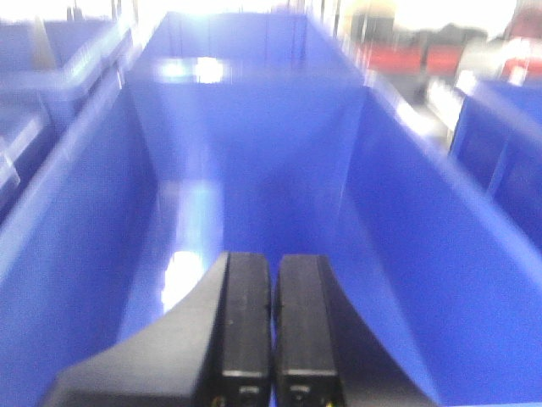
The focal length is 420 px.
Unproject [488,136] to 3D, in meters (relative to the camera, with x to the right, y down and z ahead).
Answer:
(0.277, -0.059, 0.517)

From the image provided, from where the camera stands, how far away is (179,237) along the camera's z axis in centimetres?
52.4

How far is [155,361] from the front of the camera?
0.220 ft

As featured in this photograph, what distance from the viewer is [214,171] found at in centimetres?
61.0

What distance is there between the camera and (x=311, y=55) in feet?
2.845

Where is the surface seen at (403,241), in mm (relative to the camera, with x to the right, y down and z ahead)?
(148, 59, 440)

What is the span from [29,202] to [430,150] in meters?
0.347

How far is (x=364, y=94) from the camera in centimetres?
56.8

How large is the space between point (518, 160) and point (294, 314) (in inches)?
18.49

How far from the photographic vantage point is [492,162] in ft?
1.674

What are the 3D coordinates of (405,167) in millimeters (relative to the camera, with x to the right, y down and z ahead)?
(150, -19, 442)

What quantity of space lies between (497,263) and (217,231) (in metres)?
0.330

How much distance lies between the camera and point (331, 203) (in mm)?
602

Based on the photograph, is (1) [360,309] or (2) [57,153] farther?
(1) [360,309]

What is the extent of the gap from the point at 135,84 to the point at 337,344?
0.517 m

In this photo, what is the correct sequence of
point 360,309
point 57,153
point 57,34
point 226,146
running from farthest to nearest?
point 57,34 → point 226,146 → point 360,309 → point 57,153

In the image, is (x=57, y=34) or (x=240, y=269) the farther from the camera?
(x=57, y=34)

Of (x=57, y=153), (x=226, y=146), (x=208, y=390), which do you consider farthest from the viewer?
(x=226, y=146)

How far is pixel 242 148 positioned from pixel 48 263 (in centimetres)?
33.9

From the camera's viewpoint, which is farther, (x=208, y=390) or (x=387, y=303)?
(x=387, y=303)

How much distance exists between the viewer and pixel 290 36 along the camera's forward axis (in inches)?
37.70

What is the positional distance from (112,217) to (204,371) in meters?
0.412

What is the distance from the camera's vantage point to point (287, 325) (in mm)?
85
